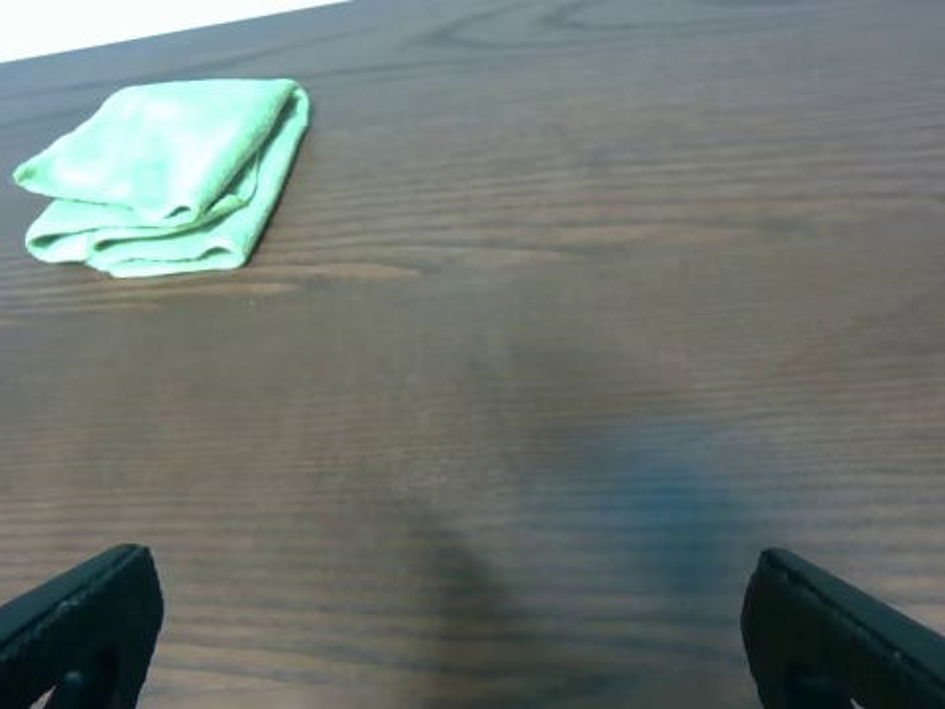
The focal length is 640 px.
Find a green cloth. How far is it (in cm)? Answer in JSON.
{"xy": [162, 176], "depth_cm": 35.3}
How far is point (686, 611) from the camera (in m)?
0.20
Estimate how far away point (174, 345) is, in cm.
30.7
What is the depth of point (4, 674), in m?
0.06
